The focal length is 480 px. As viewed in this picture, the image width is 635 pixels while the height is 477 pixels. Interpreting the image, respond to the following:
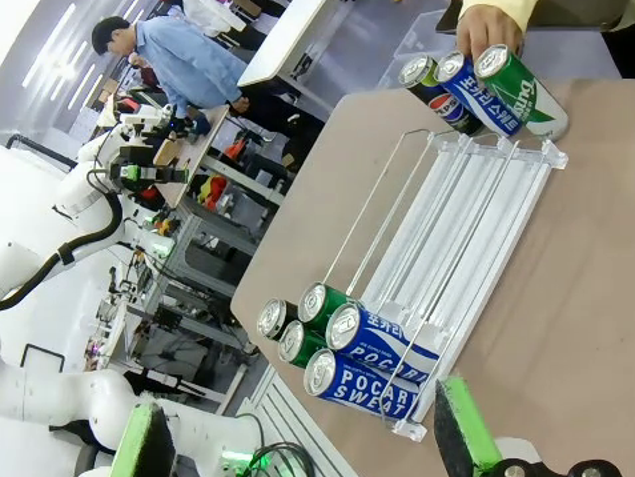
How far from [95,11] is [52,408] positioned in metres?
5.090

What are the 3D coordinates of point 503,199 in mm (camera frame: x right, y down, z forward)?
(231, -51, 571)

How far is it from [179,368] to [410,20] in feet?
10.184

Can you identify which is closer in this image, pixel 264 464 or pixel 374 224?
pixel 374 224

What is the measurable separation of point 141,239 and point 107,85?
11.334 feet

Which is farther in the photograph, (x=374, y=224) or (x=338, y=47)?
(x=338, y=47)

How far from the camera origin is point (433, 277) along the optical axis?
613 millimetres

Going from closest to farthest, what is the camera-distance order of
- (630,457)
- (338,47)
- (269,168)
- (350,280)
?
1. (630,457)
2. (350,280)
3. (269,168)
4. (338,47)

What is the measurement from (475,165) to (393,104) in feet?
1.125

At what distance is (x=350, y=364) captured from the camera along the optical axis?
0.486m

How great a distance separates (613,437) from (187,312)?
2968 mm

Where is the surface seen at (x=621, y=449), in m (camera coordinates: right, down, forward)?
(0.261, 0.178, 0.328)

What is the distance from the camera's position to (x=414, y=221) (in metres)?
0.698

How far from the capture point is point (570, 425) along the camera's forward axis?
380 millimetres

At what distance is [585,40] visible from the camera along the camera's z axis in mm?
1736

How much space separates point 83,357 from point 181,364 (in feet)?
3.018

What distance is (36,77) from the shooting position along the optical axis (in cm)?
431.0

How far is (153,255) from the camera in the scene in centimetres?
257.7

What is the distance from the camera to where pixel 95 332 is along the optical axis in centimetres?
271.5

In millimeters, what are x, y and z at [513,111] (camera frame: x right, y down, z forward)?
(233, -155, 535)

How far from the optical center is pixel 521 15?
0.537 metres

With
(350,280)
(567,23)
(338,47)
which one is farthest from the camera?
(338,47)

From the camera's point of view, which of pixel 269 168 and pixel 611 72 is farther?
pixel 269 168
